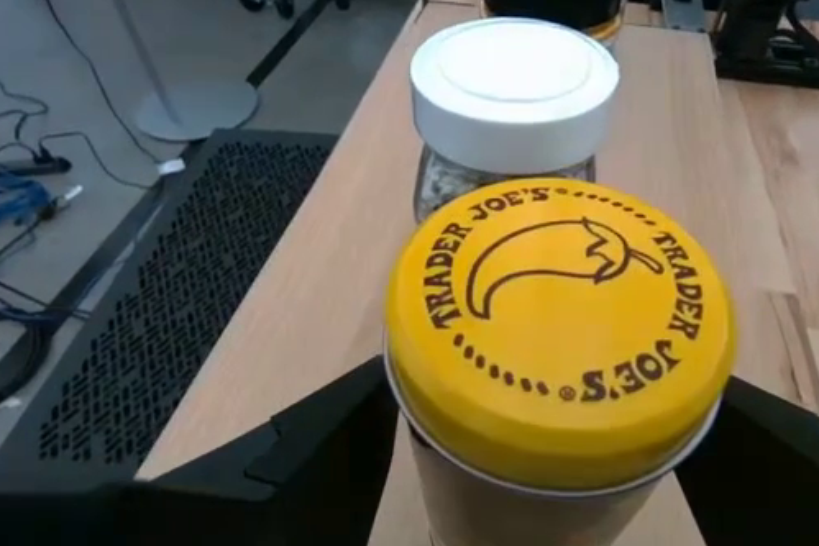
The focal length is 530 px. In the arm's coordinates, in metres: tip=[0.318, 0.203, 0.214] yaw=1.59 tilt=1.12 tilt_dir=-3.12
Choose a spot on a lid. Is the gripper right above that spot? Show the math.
Lid: at (563, 335)
Where the gripper would land: (534, 377)
Offset right in the picture ~ 0.001 m
Offset up in the picture ~ -0.020 m (measured parallel to the ground, though from here the point appears above the landing spot)
Picture right, in the arm's axes = (cos(yaw), sin(yaw)) = (cos(1.59), sin(1.59)) = (-0.019, 1.000)
Picture up, in the arm's axes = (-sin(yaw), cos(yaw)) = (-1.000, -0.019)
Move = offset right * picture right + offset up * picture up = 0.001 * (-0.019, 1.000) + (-0.020) * (-1.000, -0.019) = (0.020, 0.001) m
Goal = tip + move = (0.318, 0.203) + (0.020, 0.001) = (0.338, 0.204) m
Distance to move = sqrt(0.020**2 + 0.001**2) = 0.02002 m
Lined up (within 0.02 m)? 0.02002 >= 0.02, so no
